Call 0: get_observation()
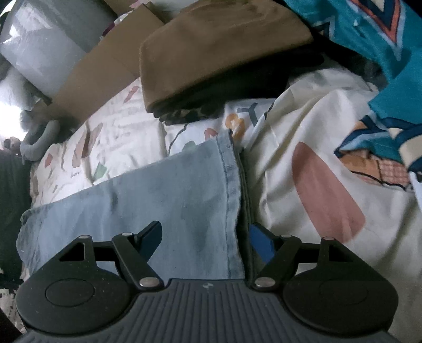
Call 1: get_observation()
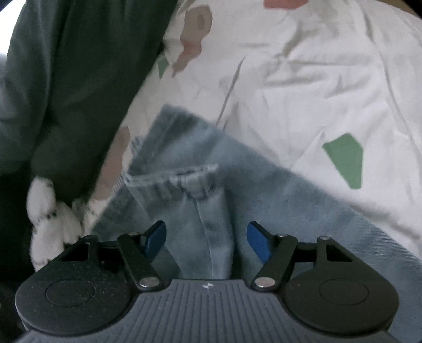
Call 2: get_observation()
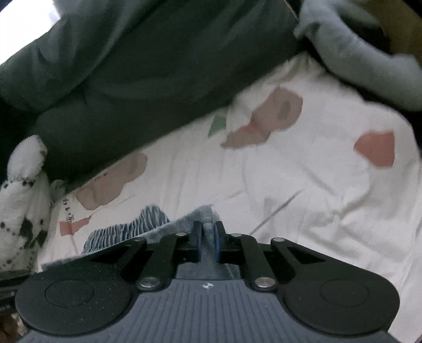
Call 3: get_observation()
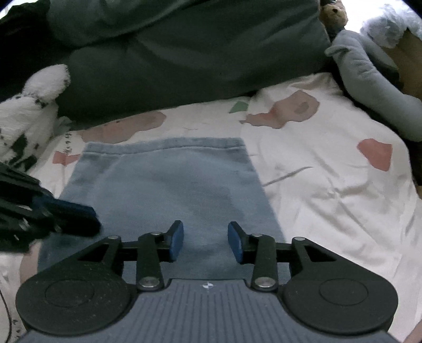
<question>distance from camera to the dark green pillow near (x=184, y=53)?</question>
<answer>Approximately 34.8 centimeters.</answer>
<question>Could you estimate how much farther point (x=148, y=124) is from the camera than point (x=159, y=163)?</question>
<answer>Approximately 17.1 centimeters.</answer>
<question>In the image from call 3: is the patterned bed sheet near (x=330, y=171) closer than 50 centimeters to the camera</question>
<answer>Yep.</answer>
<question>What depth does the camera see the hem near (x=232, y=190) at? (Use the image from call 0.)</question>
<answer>Approximately 18.9 centimeters.</answer>
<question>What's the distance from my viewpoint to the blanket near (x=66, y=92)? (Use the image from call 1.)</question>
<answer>Approximately 31.7 centimeters.</answer>
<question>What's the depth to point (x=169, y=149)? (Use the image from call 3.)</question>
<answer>Approximately 21.1 centimeters.</answer>
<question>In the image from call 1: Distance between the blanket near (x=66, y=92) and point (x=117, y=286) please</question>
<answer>Approximately 45.8 centimeters.</answer>
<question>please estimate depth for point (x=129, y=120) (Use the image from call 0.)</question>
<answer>Approximately 42.6 centimeters.</answer>
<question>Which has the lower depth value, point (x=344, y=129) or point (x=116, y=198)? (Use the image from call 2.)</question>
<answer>Point (x=344, y=129).</answer>
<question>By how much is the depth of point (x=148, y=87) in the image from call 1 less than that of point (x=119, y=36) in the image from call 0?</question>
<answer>5.8 centimeters.</answer>
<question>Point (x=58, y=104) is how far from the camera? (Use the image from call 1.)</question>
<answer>Approximately 32.5 centimeters.</answer>
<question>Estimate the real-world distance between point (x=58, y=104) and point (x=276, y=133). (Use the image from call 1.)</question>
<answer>Approximately 46.0 centimeters.</answer>
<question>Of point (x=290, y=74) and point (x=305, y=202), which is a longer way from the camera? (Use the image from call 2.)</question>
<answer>Point (x=290, y=74).</answer>
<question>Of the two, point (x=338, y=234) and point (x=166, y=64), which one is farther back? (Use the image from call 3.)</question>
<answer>Point (x=166, y=64).</answer>
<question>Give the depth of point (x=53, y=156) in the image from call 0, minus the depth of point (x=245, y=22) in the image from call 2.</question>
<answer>44.2 centimeters.</answer>
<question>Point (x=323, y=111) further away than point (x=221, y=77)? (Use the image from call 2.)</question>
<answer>Nope.</answer>
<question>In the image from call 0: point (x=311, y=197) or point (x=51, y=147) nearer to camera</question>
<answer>Point (x=311, y=197).</answer>
